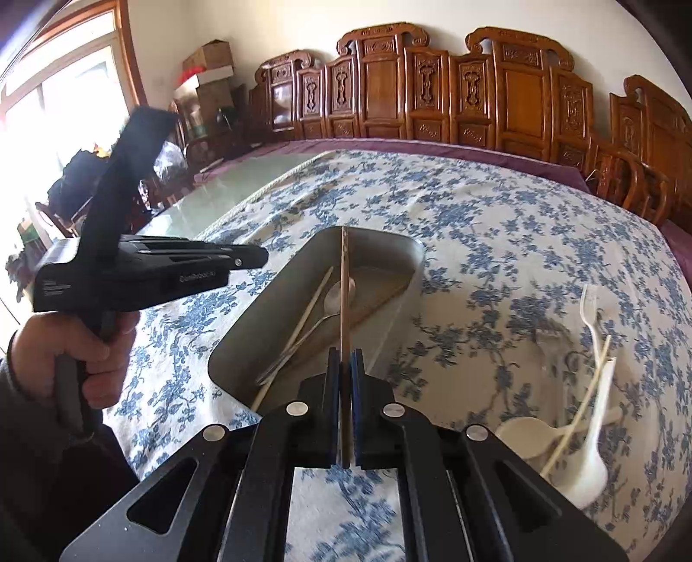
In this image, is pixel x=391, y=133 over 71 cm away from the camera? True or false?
True.
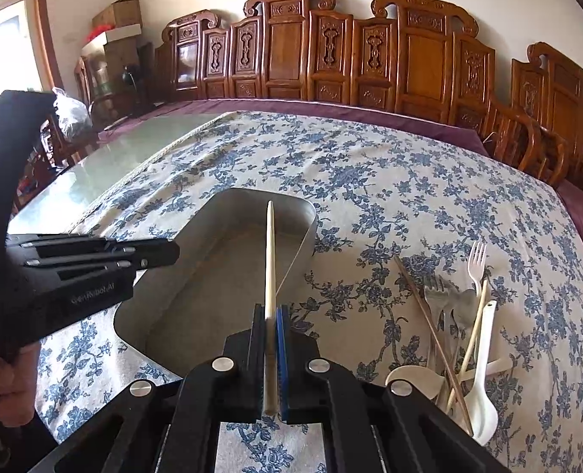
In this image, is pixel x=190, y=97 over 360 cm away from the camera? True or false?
False.
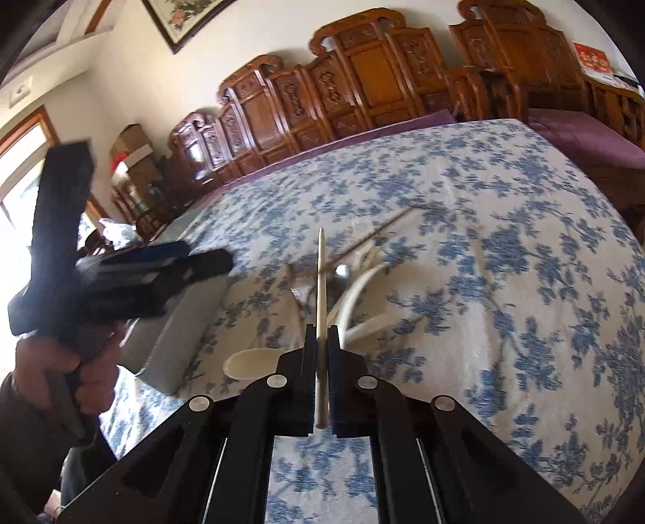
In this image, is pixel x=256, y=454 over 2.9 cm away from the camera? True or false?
True.
